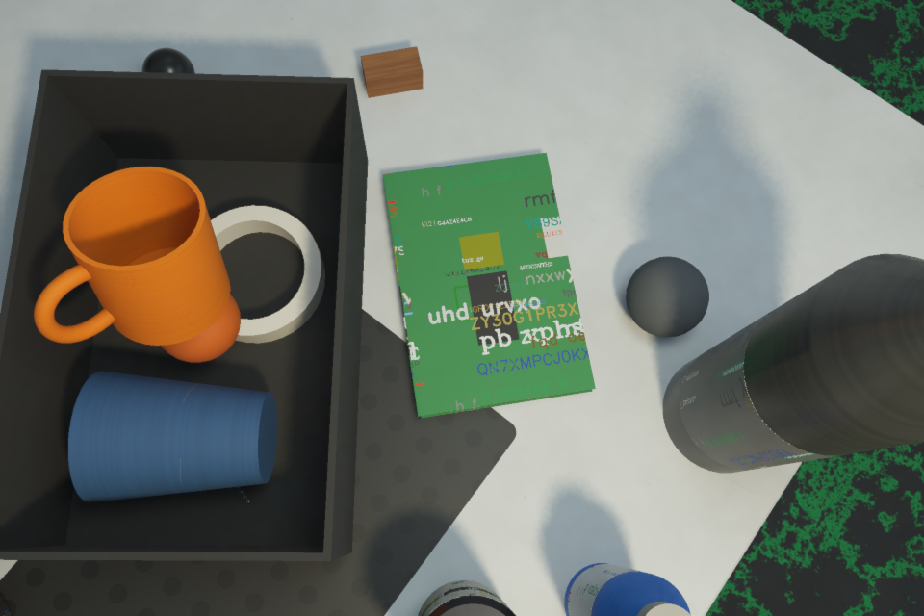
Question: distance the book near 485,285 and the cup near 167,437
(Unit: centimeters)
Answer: 24.5 centimeters

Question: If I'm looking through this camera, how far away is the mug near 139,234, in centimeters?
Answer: 49.7 centimeters

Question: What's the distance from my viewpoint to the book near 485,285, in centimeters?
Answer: 58.4 centimeters

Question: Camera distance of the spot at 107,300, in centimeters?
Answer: 44.8 centimeters

